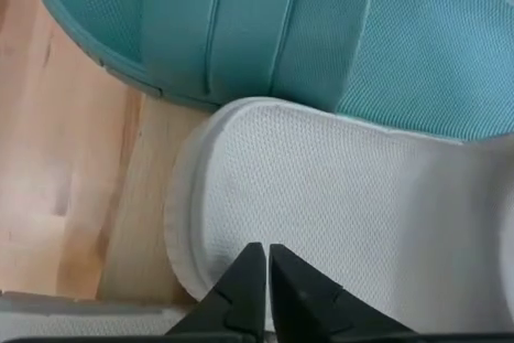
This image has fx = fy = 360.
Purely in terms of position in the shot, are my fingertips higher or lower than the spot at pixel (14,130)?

Lower.

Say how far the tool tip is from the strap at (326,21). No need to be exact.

Roughly 83 millimeters.

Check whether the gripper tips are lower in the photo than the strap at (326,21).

Yes.

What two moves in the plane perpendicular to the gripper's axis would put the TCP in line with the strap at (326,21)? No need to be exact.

Right 19 millimeters; up 69 millimeters.

